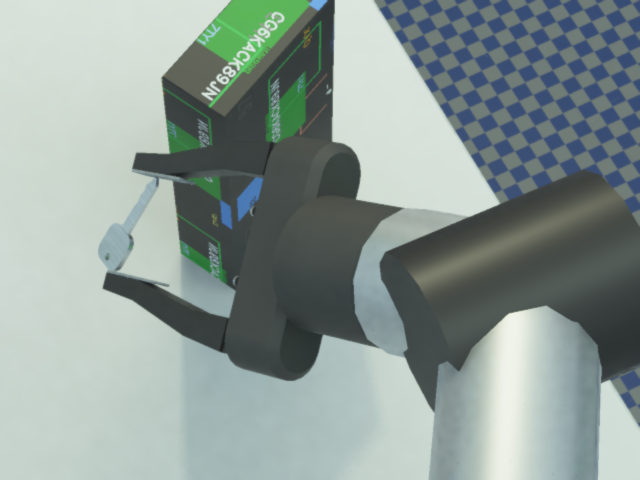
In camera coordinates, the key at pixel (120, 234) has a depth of 1.2 m.
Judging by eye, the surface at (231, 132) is 1.1 m from the camera.
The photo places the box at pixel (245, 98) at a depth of 1.1 m.
